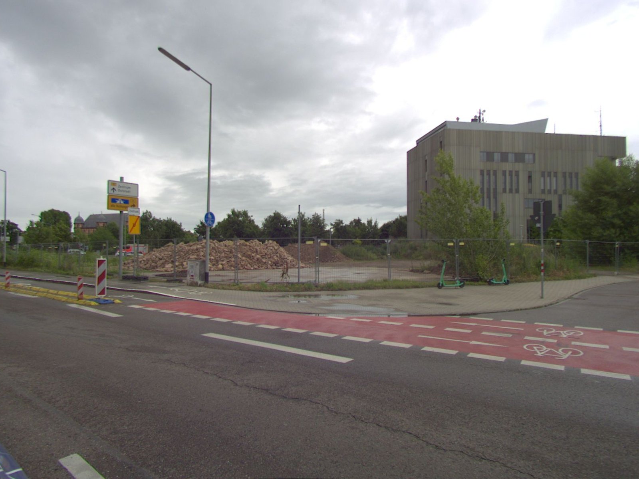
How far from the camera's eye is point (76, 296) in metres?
12.7

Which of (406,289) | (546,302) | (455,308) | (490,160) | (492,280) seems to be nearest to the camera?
(455,308)

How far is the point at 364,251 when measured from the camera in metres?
53.7

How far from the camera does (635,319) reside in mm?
9244

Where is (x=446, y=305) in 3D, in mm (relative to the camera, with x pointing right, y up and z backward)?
(3651, -1857, -11741)

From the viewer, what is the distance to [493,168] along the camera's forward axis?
7736cm

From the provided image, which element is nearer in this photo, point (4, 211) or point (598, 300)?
point (598, 300)

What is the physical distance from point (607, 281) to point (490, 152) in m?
62.3

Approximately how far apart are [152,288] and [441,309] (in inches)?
429

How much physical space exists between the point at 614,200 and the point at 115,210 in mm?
33803

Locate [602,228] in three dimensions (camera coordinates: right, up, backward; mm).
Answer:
(20860, 829, -30727)

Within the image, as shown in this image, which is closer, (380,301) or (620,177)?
(380,301)

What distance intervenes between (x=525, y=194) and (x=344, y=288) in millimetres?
74079

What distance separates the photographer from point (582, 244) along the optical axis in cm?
3098

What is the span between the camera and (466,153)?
76287 millimetres

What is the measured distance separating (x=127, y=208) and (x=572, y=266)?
2379 centimetres

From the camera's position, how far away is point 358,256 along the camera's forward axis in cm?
5197

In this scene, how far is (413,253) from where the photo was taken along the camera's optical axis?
5716 centimetres

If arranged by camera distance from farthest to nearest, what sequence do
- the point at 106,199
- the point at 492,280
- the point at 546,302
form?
the point at 106,199, the point at 492,280, the point at 546,302

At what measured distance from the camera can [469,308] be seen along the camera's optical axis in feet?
36.4

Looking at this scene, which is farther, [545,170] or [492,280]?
[545,170]

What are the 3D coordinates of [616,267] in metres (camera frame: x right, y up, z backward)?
(20.38, -1.88, -28.59)

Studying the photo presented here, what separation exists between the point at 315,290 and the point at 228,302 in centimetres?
432
